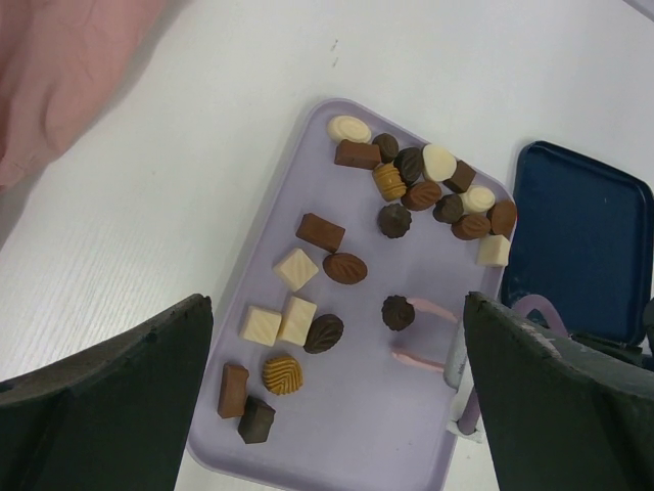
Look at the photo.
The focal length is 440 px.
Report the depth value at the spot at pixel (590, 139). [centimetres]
Roughly 47.3 centimeters
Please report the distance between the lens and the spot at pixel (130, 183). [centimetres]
Roughly 32.6 centimeters
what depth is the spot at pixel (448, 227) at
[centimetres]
Roughly 40.2 centimeters
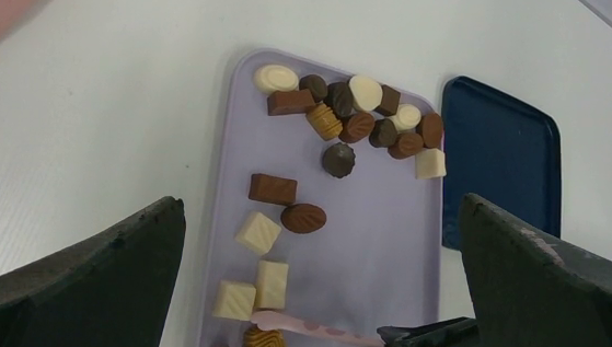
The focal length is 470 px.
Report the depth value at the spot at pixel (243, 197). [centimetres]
Roughly 37.1 centimeters
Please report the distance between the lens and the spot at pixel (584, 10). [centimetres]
Roughly 65.3 centimeters
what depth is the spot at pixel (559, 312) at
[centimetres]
Roughly 8.4 centimeters
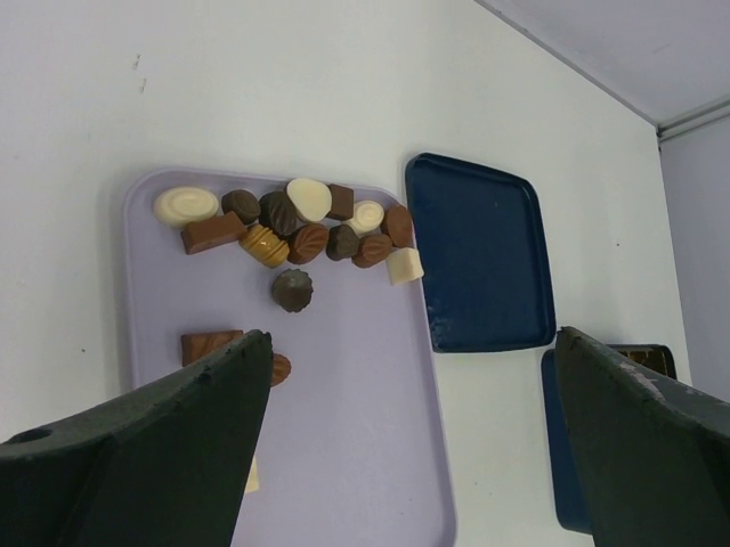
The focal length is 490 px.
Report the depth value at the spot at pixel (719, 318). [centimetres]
Roughly 74.6 centimeters
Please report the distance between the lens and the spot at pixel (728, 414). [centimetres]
Roughly 7.5 centimeters
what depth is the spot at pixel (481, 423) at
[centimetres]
Roughly 43.8 centimeters
